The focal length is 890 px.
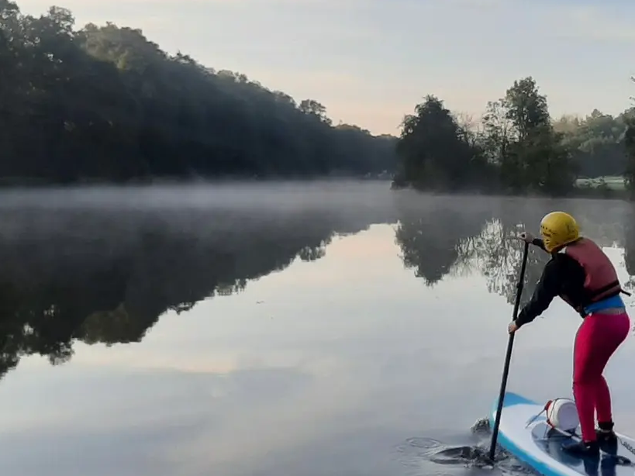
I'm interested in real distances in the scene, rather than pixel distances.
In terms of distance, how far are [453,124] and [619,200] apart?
2003 cm

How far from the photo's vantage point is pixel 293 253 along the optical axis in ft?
73.6

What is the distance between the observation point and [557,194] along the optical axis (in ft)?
188

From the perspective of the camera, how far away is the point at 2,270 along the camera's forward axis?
18.3m

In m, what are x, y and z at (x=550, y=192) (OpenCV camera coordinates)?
(14.84, -2.95, 57.31)

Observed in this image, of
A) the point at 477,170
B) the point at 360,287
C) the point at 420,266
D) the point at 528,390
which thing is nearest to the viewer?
the point at 528,390

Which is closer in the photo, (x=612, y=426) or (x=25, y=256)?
(x=612, y=426)

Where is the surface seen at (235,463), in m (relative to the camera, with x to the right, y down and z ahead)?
(-0.63, 1.70, 6.90)

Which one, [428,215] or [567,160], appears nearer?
[428,215]

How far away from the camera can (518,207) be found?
151 ft

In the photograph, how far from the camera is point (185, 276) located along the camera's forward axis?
1761 centimetres

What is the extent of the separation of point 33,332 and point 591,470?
8048mm

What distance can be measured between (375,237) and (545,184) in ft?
106

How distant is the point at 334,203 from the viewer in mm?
53800

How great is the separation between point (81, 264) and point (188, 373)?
1040cm

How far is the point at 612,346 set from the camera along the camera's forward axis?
6485 mm

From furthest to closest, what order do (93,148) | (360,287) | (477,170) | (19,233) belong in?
(93,148) > (477,170) > (19,233) > (360,287)

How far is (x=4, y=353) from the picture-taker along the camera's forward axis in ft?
35.2

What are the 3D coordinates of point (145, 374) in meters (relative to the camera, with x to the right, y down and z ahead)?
(-1.87, 1.48, 9.76)

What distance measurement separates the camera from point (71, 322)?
12.7 metres

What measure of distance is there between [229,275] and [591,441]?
38.6ft

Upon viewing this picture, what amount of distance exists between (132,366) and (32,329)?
2.71 meters

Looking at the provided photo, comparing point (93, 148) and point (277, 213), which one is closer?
point (277, 213)
